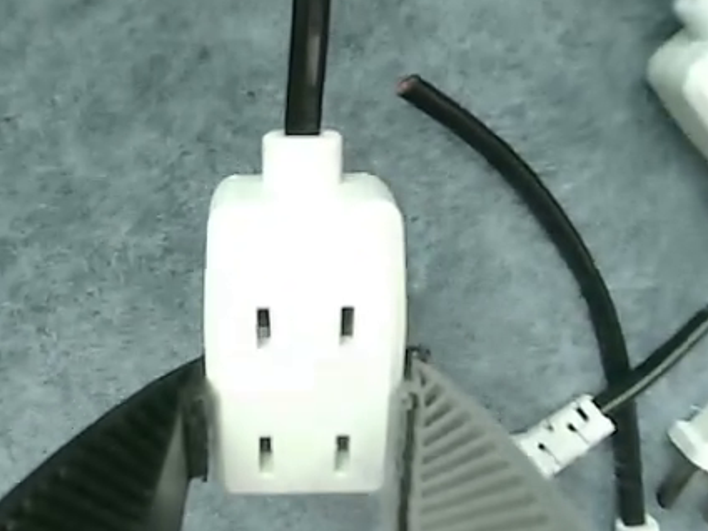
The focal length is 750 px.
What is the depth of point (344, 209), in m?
0.11
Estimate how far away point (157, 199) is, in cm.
14.9
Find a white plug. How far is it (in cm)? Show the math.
Pixel: (306, 236)
Endpoints: (305, 137), (305, 491)
Span in pixels = 491 − 137 = 354 px
Physical span ≈ 5.6 cm
Depth = focal length × physical span / span in pixels = 750 × 5.6 / 354 = 11.9 cm
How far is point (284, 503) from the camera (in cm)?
18.3
